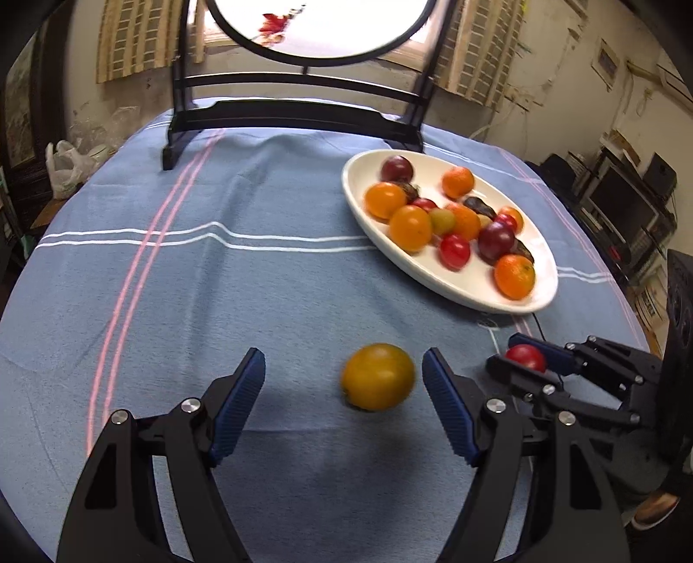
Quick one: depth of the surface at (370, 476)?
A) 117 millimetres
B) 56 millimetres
A

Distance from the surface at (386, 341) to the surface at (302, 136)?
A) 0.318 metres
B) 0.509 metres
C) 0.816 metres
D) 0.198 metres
A

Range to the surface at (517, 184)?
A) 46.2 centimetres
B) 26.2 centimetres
A

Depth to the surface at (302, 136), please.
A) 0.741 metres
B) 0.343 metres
B

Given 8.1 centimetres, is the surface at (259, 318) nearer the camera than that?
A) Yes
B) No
B

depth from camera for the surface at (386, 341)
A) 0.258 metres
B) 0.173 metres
B

